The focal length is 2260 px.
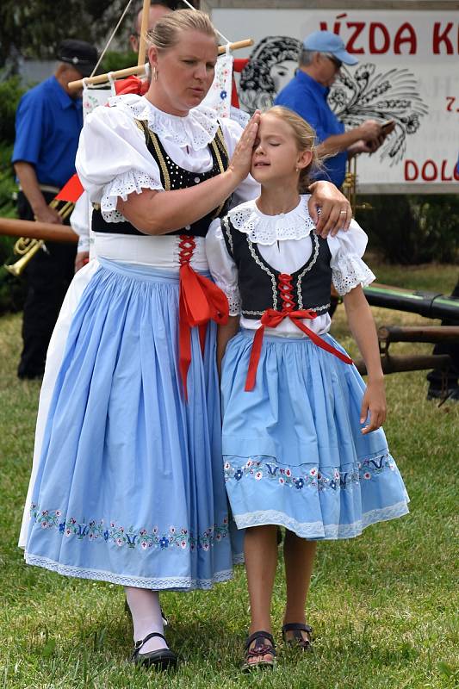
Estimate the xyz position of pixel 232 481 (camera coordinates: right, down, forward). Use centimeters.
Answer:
(1, 36, 594)

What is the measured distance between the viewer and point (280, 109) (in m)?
6.09

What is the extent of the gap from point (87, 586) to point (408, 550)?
1290 mm

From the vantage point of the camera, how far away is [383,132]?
45.0 ft

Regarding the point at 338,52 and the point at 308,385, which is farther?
the point at 338,52

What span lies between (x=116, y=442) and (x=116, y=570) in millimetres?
340

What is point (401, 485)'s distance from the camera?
20.6ft

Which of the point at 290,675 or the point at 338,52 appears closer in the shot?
the point at 290,675

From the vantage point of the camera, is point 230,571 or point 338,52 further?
point 338,52

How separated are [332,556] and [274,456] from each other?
235 centimetres

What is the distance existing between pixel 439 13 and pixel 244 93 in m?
1.50

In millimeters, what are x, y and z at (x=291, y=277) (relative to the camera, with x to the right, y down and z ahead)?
(168, -181, 6121)

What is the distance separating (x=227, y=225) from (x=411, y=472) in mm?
3900

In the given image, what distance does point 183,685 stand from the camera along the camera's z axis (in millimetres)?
5756

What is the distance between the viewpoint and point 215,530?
6.25 m

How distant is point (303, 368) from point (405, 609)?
4.43 ft

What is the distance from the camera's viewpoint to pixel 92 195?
608 centimetres

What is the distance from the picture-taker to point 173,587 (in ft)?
19.4

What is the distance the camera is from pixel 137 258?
6210mm

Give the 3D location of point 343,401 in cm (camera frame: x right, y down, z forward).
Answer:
(31, 16, 612)

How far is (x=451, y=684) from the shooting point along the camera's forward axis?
586 centimetres
